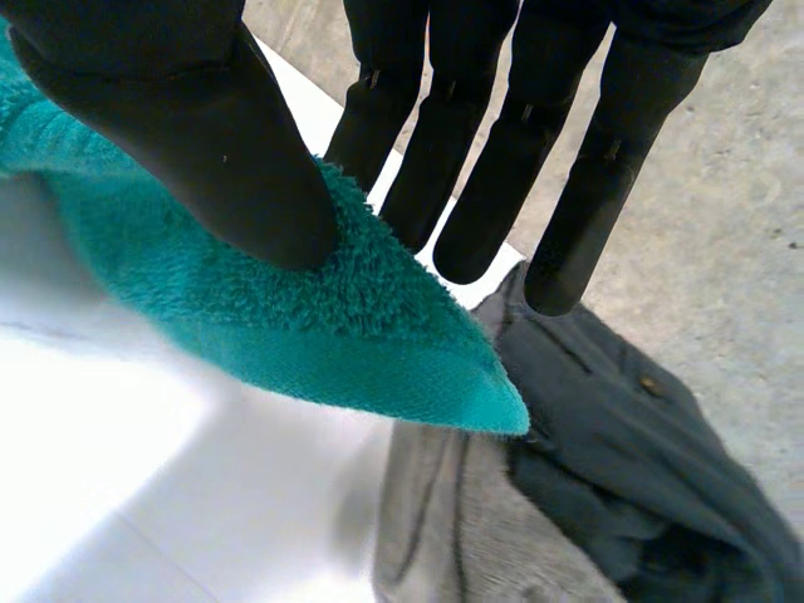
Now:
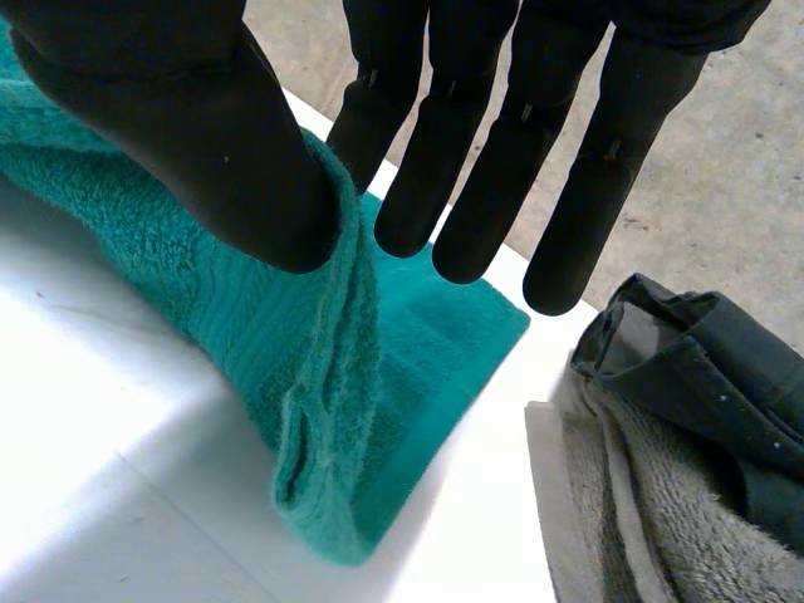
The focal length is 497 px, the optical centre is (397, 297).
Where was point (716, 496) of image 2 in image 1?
[505, 467]
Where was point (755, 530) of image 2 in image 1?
[518, 495]
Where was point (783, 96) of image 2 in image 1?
[715, 71]
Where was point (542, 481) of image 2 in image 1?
[395, 443]
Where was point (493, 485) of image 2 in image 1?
[349, 447]
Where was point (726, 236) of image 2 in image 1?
[652, 203]
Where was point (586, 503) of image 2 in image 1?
[424, 461]
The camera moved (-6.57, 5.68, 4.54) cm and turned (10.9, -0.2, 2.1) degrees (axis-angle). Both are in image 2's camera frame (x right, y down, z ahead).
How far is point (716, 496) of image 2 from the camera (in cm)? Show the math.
Same point in image 1: (505, 467)
Lens distortion: small
Without the rotation = (505, 467) rotated by (-10.9, 0.2, -2.1) degrees = (525, 577)
Disparity in x = 525 − 716 = -191 px
Pixels from centre = 525 − 397 = 128 px
Depth = (focal length × move right − pixels from centre × move ahead) ÷ disparity = (497 × (-6.57) − 128 × 4.54) ÷ (-191) = (-3265.29 − 581.12) ÷ (-191) = -3846.41 ÷ (-191) = 20.1 cm
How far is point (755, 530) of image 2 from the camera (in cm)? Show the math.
Same point in image 1: (518, 495)
Lens distortion: small
Without the rotation = (518, 495) rotated by (-10.9, 0.2, -2.1) degrees = (542, 610)
Disparity in x = 542 − 755 = -213 px
Pixels from centre = 542 − 397 = 145 px
Depth = (focal length × move right − pixels from centre × move ahead) ÷ disparity = (497 × (-6.57) − 145 × 4.54) ÷ (-213) = (-3265.29 − 658.3) ÷ (-213) = -3923.59 ÷ (-213) = 18.4 cm
